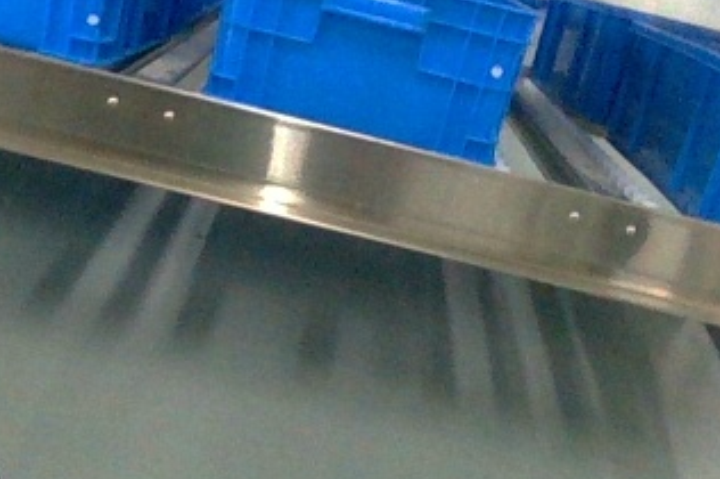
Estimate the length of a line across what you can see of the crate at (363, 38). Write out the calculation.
True size: about 29.1 cm
Edge pixels: (226, 3), (515, 78)
Apparent size = sqrt((515 - 226)^2 + (78 - 3)^2) = 299 px
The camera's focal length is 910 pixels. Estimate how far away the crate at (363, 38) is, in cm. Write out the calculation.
Depth = focal length * true size / apparent size = 910 * 29.1 / 299 = 88.6 cm
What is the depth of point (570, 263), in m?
0.901
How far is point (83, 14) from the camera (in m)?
0.936
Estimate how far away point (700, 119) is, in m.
0.983
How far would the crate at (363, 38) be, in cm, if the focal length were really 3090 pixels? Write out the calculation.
Depth = focal length * true size / apparent size = 3090 * 29.1 / 299 = 300.7 cm
